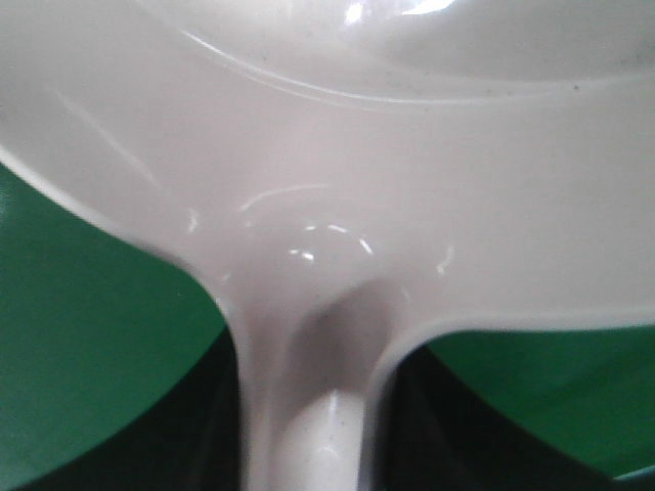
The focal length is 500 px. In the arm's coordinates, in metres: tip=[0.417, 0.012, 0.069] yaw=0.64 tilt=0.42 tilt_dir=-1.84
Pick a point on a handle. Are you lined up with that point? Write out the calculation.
Handle: at (308, 431)
Where the gripper would land: (313, 349)
Gap right in the image ≈ 0.005 m
Gap up in the image ≈ -0.001 m
Image right, in the arm's axes = (cos(yaw), sin(yaw)) = (cos(0.64), sin(0.64)) = (0.802, 0.597)
Image up, in the arm's axes = (-sin(yaw), cos(yaw)) = (-0.597, 0.802)
Move = gap right · image right + gap up · image up = 0.005 · (0.802, 0.597) + (-0.001) · (-0.597, 0.802) = (0.005, 0.002) m
New position = tip + move = (0.417, 0.012) + (0.005, 0.002) = (0.422, 0.014) m
Distance to move = √(0.005² + 0.002²) = 0.005 m
Lined up (within 0.02 m)? 0.005 < 0.02, so yes
